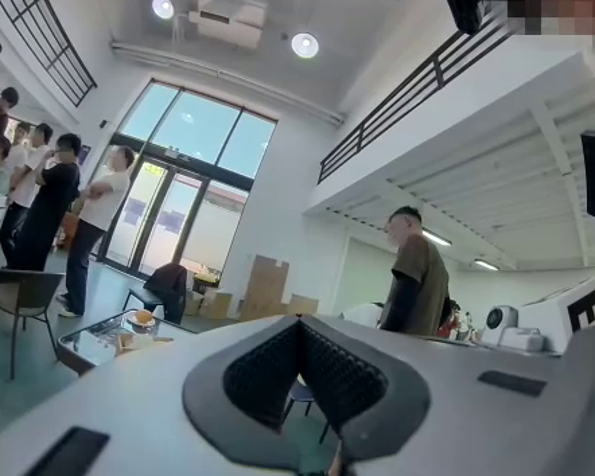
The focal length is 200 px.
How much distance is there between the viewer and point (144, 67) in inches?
126.63

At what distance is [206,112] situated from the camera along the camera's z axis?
4.017 metres

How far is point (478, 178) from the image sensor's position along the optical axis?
1.801 m

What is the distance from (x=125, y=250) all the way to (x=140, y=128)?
2.754 metres

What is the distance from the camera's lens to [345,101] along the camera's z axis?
3.895 m

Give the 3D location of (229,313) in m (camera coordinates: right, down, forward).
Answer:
(-1.223, 1.399, 3.513)

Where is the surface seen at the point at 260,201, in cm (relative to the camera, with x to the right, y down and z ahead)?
(-75.6, -75.0, 402.7)

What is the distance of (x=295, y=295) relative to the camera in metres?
4.025

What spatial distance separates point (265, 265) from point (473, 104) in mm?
3554

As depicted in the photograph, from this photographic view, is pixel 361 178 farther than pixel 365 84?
No

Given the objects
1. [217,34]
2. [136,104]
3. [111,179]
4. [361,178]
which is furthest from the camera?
[136,104]

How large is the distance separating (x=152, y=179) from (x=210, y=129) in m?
1.706

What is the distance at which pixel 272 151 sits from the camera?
4.172 metres

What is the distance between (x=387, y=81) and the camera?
9.056 ft

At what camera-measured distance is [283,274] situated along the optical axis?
3.729m

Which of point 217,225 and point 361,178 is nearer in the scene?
point 361,178

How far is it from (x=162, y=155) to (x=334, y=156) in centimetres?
368.5

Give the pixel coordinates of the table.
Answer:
(98, 342)
